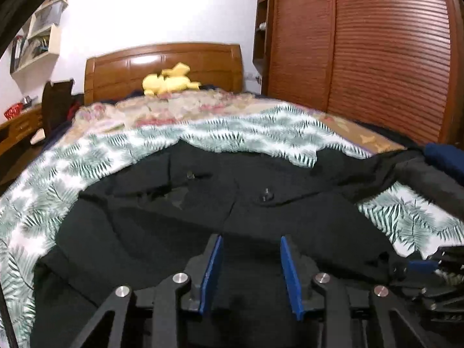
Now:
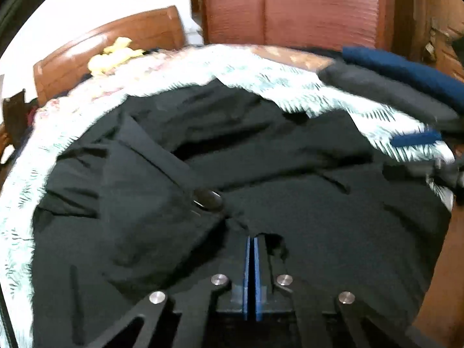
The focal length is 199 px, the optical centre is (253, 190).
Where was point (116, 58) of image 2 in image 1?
[172, 84]
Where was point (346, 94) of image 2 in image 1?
[422, 200]
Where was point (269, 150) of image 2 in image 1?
hidden
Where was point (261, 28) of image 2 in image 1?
[325, 92]
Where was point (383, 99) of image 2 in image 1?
[456, 211]
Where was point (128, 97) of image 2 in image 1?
[180, 140]
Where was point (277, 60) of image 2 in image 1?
[347, 138]
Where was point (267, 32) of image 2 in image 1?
[331, 98]
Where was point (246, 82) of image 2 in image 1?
hidden
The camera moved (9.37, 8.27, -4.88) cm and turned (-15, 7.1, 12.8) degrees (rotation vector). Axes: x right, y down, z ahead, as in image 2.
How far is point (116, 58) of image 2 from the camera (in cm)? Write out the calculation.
Match in image 1: (172, 84)
Lens distortion: too large to triangulate
Depth ≈ 99.1 cm
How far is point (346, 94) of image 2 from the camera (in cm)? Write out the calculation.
Match in image 1: (422, 200)
Lens distortion: too large to triangulate
Depth ≈ 40.6 cm
